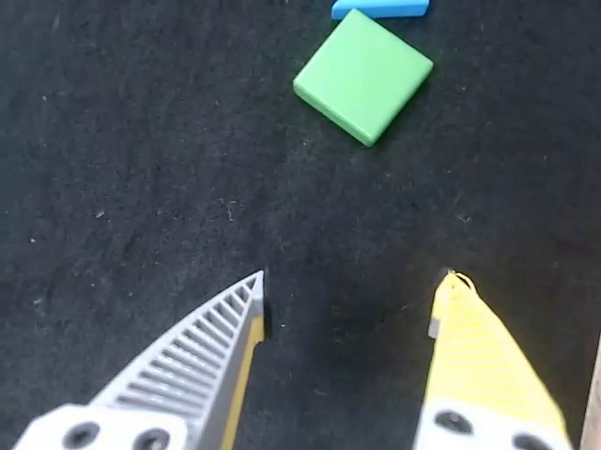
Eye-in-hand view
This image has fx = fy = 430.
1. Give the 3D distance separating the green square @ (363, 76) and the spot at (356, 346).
3.7 inches
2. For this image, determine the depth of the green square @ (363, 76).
5.9 inches
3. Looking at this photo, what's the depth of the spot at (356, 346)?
5.7 inches
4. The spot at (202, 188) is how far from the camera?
6.2 inches
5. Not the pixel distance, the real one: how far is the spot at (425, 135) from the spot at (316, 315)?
2.9 inches
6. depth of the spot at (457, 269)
5.7 inches
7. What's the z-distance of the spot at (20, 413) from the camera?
6.1 inches
